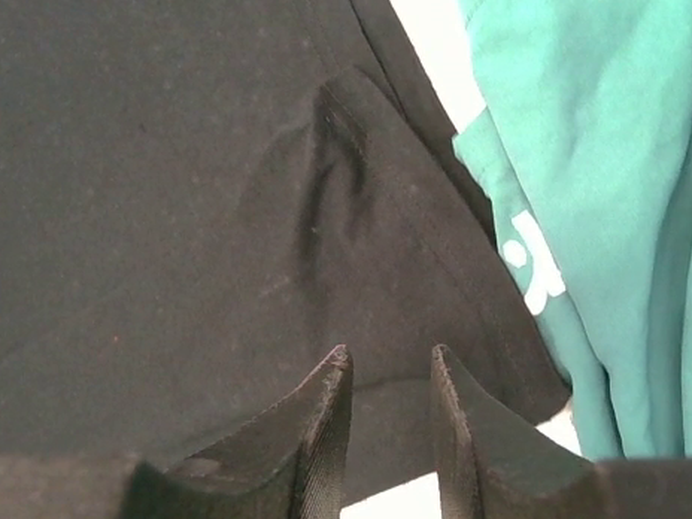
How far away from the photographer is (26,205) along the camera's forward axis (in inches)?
10.62

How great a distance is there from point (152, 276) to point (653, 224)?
0.188 m

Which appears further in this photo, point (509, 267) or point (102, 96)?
point (102, 96)

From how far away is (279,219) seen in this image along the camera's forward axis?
0.221 m

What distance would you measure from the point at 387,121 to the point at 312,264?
0.189ft

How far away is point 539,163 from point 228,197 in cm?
12.1

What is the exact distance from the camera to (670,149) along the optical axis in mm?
149

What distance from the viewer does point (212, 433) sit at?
0.243 m

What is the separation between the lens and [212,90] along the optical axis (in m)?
0.228

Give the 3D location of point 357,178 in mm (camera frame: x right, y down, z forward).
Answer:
(4, -28, 207)

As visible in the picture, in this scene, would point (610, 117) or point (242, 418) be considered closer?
point (610, 117)

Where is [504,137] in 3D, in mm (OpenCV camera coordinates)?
(44, -34, 161)

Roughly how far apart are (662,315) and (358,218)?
103 millimetres

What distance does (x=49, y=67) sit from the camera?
257 mm

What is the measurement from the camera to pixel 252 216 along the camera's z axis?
0.225 m

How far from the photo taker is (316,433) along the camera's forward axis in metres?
0.089

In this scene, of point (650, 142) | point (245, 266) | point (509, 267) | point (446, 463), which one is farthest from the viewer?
point (245, 266)

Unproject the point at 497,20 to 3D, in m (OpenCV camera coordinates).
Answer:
(0.040, -0.063, 0.153)

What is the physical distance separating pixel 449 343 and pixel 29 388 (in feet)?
0.665

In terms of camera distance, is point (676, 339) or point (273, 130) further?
point (273, 130)

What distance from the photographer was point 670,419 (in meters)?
0.160

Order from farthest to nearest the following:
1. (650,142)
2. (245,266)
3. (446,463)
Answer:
(245,266) > (650,142) > (446,463)

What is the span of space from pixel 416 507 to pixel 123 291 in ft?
0.488
